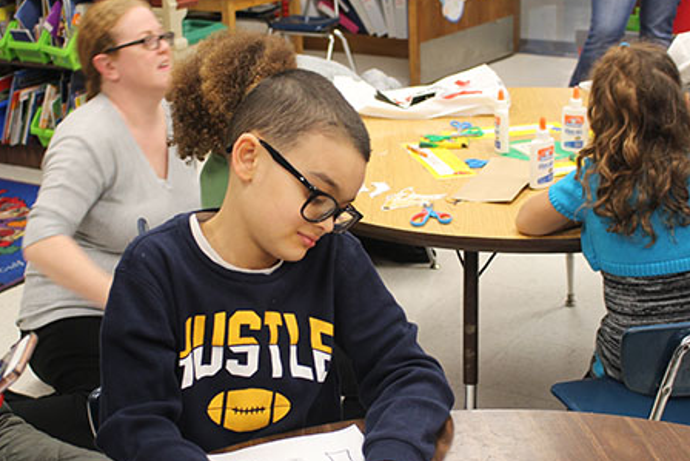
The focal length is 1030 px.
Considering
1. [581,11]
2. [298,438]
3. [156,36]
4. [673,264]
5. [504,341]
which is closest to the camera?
[298,438]

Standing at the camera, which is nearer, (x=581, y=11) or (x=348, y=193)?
(x=348, y=193)

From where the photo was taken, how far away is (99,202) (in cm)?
244

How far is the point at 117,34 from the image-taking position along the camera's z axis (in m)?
2.50

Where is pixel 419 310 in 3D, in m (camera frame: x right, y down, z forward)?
(0.26, 0.28, 3.60)

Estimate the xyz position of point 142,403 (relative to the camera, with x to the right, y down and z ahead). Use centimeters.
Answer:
(-27, 23, 138)

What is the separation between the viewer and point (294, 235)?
1429mm

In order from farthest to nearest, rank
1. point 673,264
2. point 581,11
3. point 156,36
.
1. point 581,11
2. point 156,36
3. point 673,264

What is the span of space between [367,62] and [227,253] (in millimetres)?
5768

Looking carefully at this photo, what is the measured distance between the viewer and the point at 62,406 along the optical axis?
222cm

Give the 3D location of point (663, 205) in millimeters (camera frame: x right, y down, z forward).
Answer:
(654, -50, 2126)

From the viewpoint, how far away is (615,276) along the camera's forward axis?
2237mm

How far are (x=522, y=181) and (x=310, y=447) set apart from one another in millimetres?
1376

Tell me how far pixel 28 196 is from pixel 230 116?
9.02 ft

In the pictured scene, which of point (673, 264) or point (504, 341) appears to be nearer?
point (673, 264)

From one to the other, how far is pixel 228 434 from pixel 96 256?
1.08 m

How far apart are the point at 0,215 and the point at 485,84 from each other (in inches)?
93.3

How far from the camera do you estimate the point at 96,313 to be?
94.7 inches

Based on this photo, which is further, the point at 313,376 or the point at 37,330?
the point at 37,330

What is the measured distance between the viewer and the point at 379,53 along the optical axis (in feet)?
24.0

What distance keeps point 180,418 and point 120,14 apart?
136 centimetres

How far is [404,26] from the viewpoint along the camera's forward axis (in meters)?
6.99

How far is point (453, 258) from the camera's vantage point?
13.2 feet
